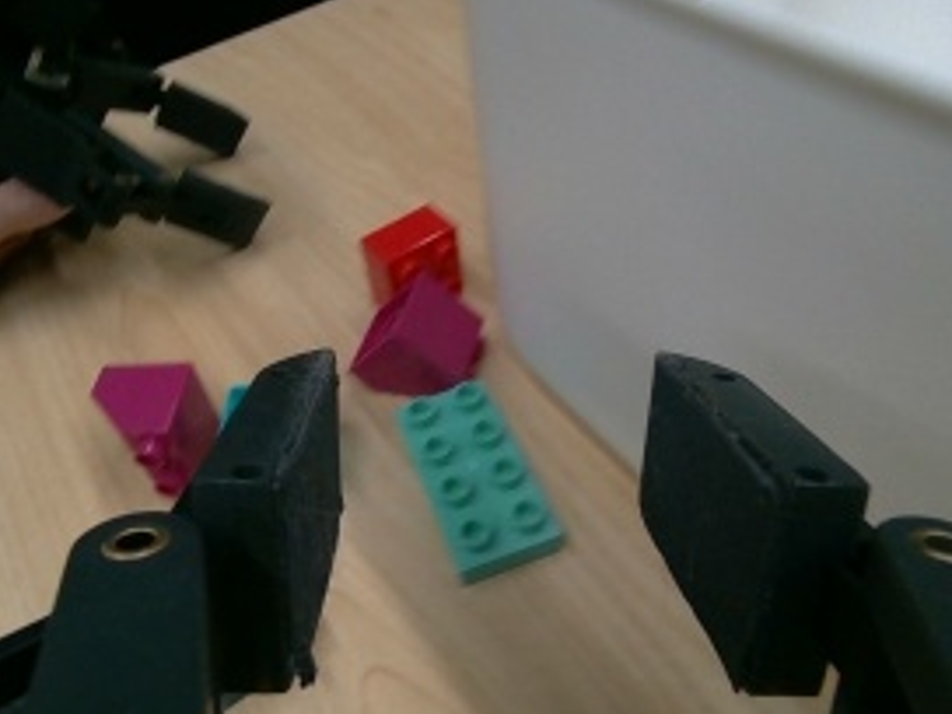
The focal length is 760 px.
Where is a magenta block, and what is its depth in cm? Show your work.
Pixel: (152, 400)
Opposite edges: (128, 440), (202, 387)
Apparent size = √((202 − 128)² + (440 − 387)²) = 91 px
Actual size ≈ 2.9 cm
Distance from the camera = focal length × actual size / apparent size = 760 × 2.9 / 91 = 24.2 cm
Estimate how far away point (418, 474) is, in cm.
24.4
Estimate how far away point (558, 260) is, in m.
0.197
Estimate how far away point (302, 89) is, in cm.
42.6
